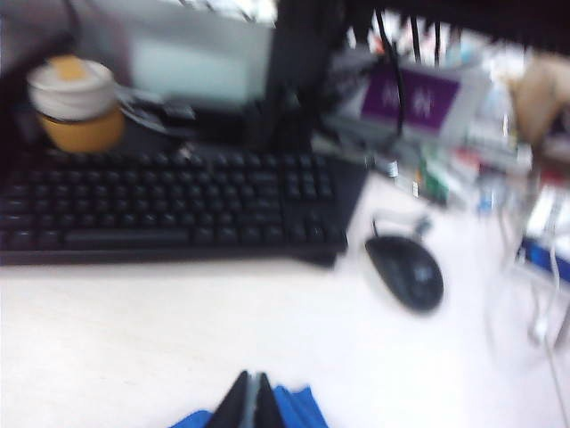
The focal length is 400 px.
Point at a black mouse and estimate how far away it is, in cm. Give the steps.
Pixel: (405, 271)
Edges: (386, 236), (434, 307)
Span in the image = √((434 - 386)² + (307 - 236)²) = 86 px
True span ≈ 9.1 cm
Depth = focal length × true span / span in the image = 400 × 9.1 / 86 = 42.3 cm
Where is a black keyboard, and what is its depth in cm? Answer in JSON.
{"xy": [169, 209], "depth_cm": 43.0}
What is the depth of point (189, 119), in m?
0.566
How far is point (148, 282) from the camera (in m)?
0.413
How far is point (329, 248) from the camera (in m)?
0.435
